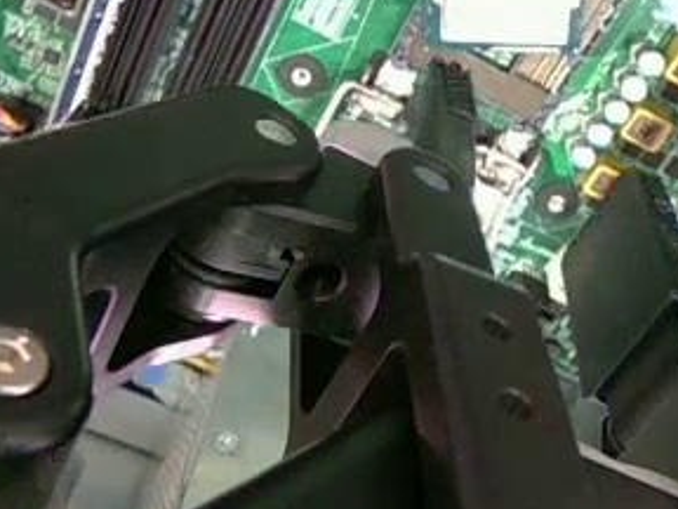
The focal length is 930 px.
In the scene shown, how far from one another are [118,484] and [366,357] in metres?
0.26

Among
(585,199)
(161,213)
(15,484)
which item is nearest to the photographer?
(15,484)

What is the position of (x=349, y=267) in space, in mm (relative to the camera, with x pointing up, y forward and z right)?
(-1, 110, 1)

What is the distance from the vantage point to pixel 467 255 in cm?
10.2

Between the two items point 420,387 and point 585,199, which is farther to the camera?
point 585,199

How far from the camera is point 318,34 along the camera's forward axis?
9.08 inches

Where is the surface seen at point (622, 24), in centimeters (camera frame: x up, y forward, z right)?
(5.6, 21.9, 6.9)

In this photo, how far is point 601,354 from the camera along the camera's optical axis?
13.6cm

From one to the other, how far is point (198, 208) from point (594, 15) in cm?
14.9

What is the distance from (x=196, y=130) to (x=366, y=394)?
34 millimetres

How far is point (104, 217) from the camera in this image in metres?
0.09

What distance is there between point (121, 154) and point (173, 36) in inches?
5.81

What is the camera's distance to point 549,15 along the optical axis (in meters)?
0.21

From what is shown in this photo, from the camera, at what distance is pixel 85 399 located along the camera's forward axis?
0.07m

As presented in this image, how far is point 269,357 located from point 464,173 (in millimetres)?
133

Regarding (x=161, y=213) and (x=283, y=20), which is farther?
(x=283, y=20)

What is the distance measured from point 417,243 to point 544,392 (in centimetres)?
2.5

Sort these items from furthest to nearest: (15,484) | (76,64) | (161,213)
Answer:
1. (76,64)
2. (161,213)
3. (15,484)

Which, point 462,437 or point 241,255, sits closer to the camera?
point 462,437

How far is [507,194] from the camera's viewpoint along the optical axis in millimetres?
243

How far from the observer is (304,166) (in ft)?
0.35

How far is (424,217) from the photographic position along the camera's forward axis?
0.345 feet

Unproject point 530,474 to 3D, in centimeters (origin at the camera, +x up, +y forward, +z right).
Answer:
(-1.7, 7.3, 1.5)
